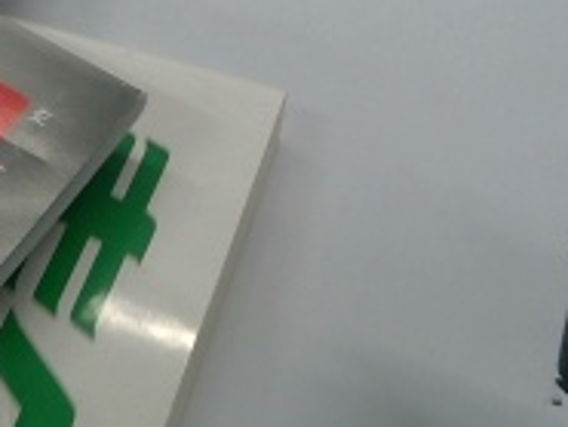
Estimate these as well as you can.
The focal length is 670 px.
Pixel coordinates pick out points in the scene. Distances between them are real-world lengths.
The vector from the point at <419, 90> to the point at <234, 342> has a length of 0.07 m.
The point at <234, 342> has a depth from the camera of 0.13 m.
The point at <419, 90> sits 0.16 m from the camera.
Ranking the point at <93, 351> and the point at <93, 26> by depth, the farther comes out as the point at <93, 26>.
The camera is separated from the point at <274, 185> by 0.15 m.
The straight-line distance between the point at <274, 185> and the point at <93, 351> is 0.06 m.
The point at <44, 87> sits 0.11 m from the camera.
